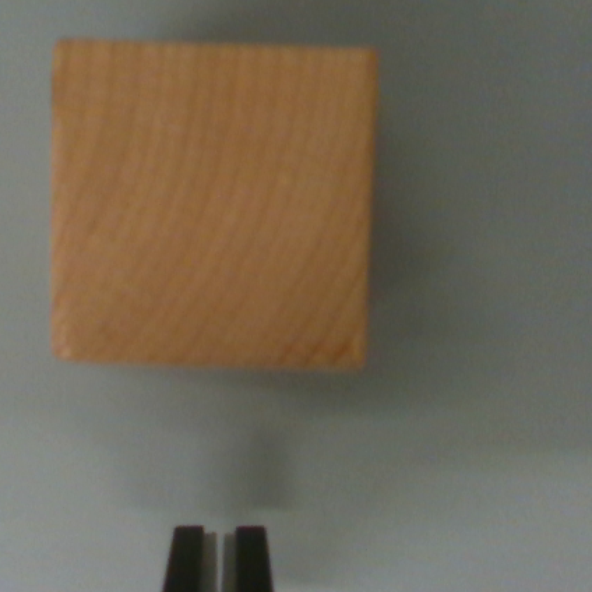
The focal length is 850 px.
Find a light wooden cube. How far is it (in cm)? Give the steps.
Position in the image: (211, 165)
Edges: (207, 365), (216, 45)
Size in pixels = sqrt((216 - 207)^2 + (365 - 45)^2) = 320 px
True size ≈ 4.3 cm
Distance = focal length * true size / size in pixels = 850 * 4.3 / 320 = 11.4 cm
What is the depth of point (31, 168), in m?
0.160
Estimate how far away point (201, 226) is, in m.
0.116
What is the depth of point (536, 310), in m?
0.161
